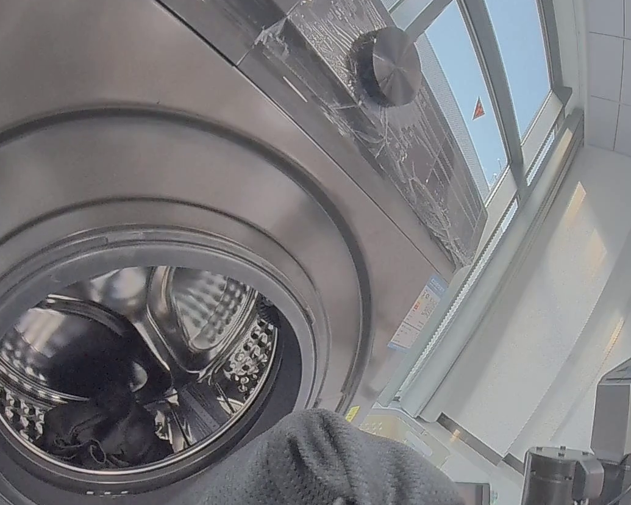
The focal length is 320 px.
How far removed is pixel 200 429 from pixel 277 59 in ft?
1.70

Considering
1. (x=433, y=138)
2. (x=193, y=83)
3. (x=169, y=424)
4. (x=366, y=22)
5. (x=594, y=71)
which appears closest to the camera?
(x=193, y=83)

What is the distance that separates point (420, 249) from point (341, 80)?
20.4 cm

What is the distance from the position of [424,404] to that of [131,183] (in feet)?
7.65

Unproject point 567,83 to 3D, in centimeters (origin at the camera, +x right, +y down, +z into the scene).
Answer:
(194.5, -149.2, 194.1)

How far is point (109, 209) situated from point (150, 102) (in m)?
0.06

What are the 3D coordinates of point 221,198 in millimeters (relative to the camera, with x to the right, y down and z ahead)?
(-63, -36, 213)

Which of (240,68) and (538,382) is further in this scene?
(538,382)

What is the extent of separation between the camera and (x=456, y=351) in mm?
1981

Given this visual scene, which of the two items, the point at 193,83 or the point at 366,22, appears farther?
the point at 366,22

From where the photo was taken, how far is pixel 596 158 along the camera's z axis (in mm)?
2106

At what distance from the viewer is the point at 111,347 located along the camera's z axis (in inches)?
18.65

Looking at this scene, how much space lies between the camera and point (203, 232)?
0.21 meters

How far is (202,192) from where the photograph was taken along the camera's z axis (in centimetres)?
20.4

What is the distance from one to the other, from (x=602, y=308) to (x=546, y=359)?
0.66 metres

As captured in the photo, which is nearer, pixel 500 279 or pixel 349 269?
pixel 349 269

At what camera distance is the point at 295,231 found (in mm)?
257

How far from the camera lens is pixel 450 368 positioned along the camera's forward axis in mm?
2119

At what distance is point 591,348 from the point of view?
175.9 cm

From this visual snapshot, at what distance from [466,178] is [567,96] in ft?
8.96

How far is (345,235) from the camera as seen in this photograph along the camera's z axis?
0.919 feet

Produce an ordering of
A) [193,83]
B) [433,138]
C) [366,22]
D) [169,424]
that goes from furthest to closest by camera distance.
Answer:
[169,424]
[433,138]
[366,22]
[193,83]

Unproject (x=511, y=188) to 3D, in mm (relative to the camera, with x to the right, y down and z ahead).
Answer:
(1371, -504, 1994)
